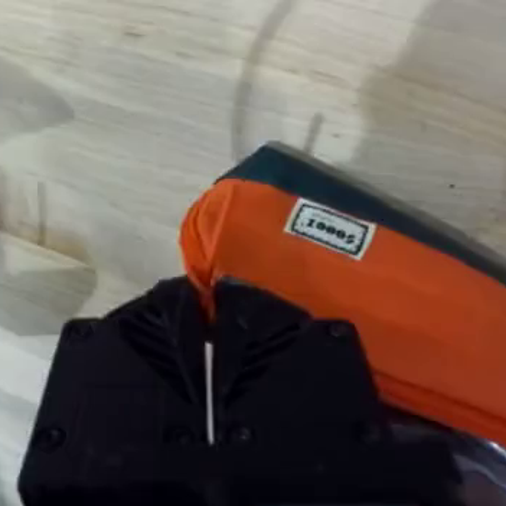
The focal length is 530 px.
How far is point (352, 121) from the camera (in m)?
0.26
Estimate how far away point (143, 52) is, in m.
0.28
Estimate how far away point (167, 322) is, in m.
0.15
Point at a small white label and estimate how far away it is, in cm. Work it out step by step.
Position in the image: (319, 224)
Edges: (292, 213), (369, 243)
Apparent span = sqrt((369 - 292)^2 + (243 - 213)^2) = 83 px
Actual span ≈ 3.7 cm
Distance from the camera = focal length * actual span / apparent span = 530 * 3.7 / 83 = 23.6 cm
